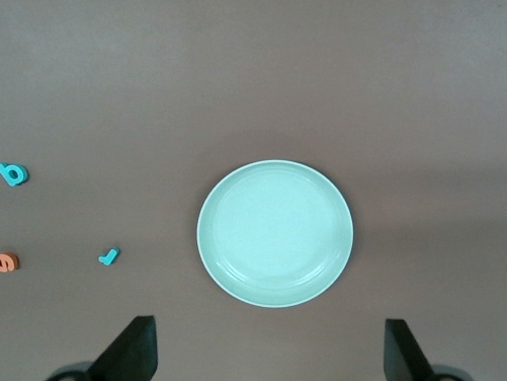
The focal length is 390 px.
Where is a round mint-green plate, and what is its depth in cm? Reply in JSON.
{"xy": [275, 229], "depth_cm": 51.6}
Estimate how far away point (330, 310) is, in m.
0.549
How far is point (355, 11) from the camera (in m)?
0.463
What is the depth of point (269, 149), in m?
0.496
